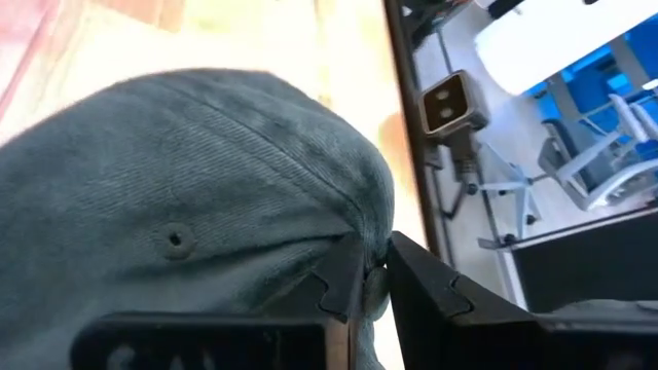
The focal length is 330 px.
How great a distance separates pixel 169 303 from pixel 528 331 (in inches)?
4.06

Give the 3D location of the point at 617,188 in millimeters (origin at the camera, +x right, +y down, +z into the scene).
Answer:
(1109, 0, 1279)

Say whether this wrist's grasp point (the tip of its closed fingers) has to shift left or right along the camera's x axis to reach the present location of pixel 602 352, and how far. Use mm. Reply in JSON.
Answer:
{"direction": "right", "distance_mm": 19}

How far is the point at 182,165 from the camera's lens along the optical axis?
0.11 m

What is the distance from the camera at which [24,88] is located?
13.6 cm

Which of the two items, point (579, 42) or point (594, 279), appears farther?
point (579, 42)

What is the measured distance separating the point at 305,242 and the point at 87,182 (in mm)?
73

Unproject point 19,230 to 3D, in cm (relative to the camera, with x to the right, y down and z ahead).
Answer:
(-9.8, 1.3, 10.3)

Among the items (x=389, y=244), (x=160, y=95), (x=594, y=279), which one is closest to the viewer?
(x=389, y=244)

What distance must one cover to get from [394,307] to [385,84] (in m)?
0.27

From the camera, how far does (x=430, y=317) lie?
57 mm

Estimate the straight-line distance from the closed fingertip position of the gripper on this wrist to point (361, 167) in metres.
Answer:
0.03

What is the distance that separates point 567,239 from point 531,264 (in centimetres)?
18.1

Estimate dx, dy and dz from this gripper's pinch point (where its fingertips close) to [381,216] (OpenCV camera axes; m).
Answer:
(0.007, -0.010, 0.001)

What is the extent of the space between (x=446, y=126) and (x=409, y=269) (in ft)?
0.70

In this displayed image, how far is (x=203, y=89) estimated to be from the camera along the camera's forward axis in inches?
4.70

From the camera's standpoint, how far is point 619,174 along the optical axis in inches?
48.58

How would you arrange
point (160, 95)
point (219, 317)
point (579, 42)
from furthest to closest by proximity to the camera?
point (579, 42), point (160, 95), point (219, 317)

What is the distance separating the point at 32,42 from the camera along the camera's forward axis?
14.4 cm

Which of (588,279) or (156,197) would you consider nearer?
(156,197)

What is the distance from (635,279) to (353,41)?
1.47 m

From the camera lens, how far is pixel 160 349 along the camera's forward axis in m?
0.04

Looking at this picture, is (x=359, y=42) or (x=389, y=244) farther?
(x=359, y=42)

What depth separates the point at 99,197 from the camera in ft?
0.34

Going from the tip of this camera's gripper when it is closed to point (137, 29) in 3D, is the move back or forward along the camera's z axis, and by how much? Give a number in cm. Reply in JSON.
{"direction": "forward", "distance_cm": 6.7}

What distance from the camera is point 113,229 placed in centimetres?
10.6

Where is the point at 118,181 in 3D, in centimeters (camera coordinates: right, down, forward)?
(-6.9, -0.2, 10.6)
